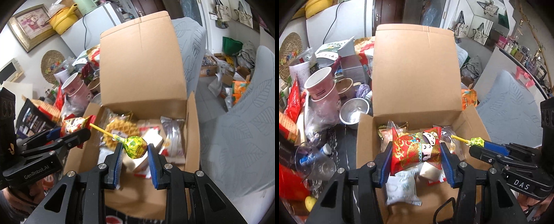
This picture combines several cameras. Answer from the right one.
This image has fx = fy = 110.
Measured from the camera, the closer of the white patterned packet located at (x=401, y=189) and the lollipop located at (x=476, y=142) is the lollipop.
Measured from the camera, the closer of the open cardboard box located at (x=416, y=77) and pixel (x=486, y=155) is pixel (x=486, y=155).
Subtracting the depth of the red snack packet located at (x=414, y=149) from that of pixel (x=476, y=125) gives 5.2 in.
The estimated depth of pixel (x=459, y=98) from the camera is 10.3 in.
Along the camera's viewing axis, the metal bowl located at (x=354, y=113) is 11.8 in out.
